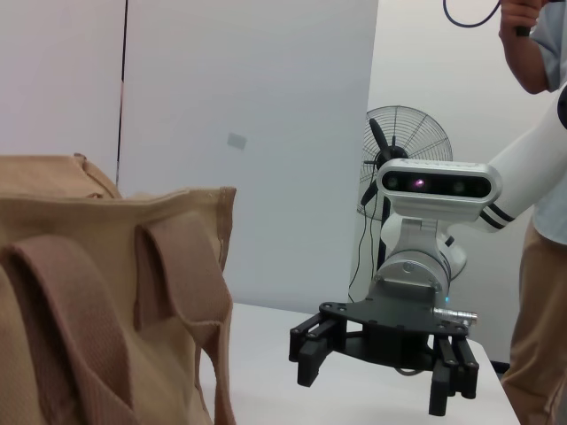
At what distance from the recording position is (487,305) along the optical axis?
242.3 centimetres

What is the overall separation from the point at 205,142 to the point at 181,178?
7.7 centimetres

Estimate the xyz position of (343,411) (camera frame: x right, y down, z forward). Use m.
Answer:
(0.071, 0.213, 0.588)

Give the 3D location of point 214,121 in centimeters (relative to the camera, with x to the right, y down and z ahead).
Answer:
(-10.8, -16.0, 92.7)

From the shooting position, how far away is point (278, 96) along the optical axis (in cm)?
90.7

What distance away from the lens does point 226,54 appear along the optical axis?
0.91 meters

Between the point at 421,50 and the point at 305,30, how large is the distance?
1.65 metres

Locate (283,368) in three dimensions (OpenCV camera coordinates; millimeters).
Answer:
(7, 195, 684)

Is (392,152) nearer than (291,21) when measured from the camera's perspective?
No

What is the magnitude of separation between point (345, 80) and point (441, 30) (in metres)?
1.68

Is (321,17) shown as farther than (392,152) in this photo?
No

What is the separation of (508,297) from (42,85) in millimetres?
2240

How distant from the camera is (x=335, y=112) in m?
0.90

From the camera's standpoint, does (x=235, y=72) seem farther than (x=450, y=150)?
No

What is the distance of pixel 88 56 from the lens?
32.19 inches

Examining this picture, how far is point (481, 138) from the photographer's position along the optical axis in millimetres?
2401

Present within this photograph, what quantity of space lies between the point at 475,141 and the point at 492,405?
1.95 meters

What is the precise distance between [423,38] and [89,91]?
1877 mm

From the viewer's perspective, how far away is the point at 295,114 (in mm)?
908

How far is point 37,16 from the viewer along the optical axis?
0.68 m

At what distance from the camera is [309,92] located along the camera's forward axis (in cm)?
90.0
